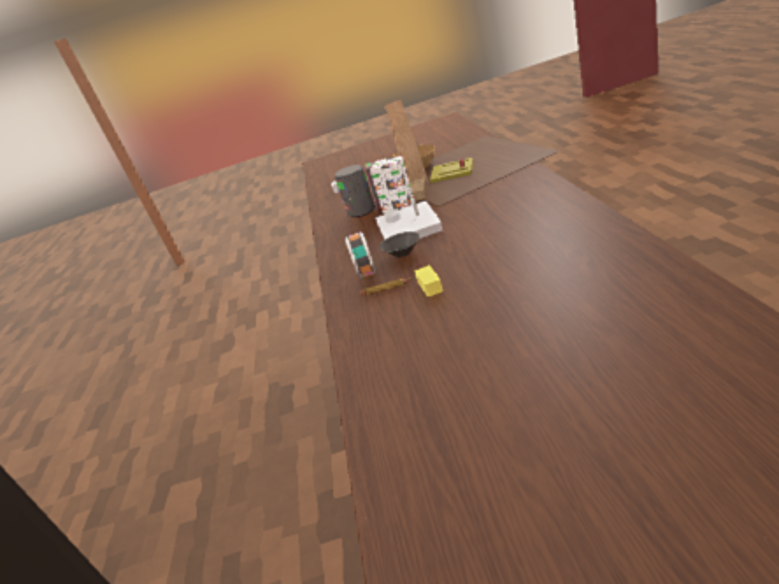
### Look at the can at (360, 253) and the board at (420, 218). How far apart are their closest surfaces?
2.6 inches

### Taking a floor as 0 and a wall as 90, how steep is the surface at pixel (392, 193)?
90 degrees

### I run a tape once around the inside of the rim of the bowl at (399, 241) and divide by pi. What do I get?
3.2 inches

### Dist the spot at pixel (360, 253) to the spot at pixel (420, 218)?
9.3 inches

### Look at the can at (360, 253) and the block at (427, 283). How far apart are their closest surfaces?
3.8 inches

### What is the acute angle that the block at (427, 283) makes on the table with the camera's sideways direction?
76 degrees

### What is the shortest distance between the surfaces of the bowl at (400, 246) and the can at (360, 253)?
1.0 inches

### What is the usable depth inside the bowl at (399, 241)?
0.9 inches

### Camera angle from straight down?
63 degrees

